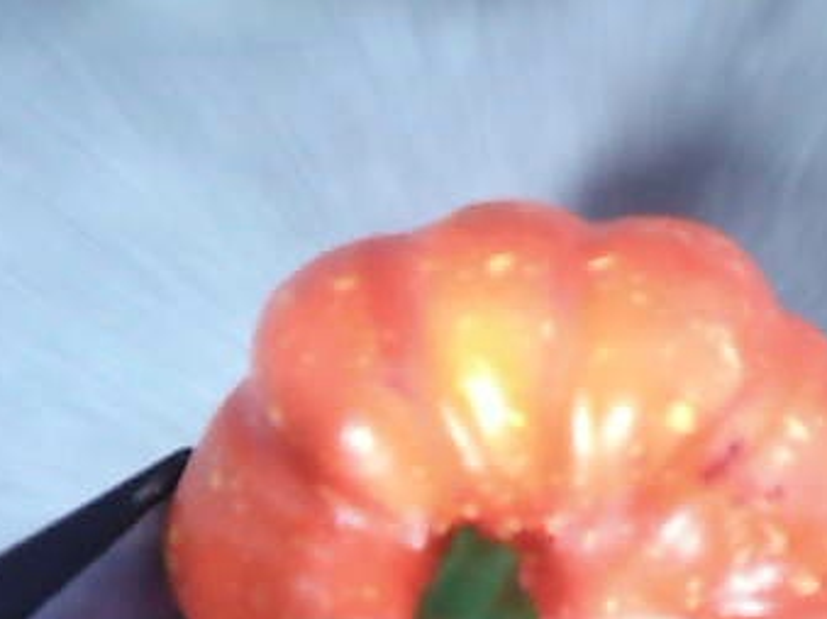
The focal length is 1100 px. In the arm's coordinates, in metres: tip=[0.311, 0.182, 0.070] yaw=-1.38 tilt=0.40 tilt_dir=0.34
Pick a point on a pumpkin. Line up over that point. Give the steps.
Pumpkin: pixel (554, 539)
Spot straight below the gripper: (547, 479)
Offset right in the picture ≈ 0.003 m
Offset up in the picture ≈ 0.000 m
Picture right, in the arm's axes = (cos(yaw), sin(yaw)) = (cos(-1.38), sin(-1.38)) = (0.190, -0.982)
Picture up, in the arm's axes = (-sin(yaw), cos(yaw)) = (0.982, 0.190)
Move = offset right · picture right + offset up · picture up = 0.003 · (0.190, -0.982) + 0.000 · (0.982, 0.190) = (0.001, -0.003) m
Target = tip + move = (0.311, 0.182) + (0.001, -0.003) = (0.312, 0.179) m
Length of the move = √(0.001² + (-0.003)²) = 0.003 m
Lined up already (within 0.02 m)? 0.003 < 0.02, so yes
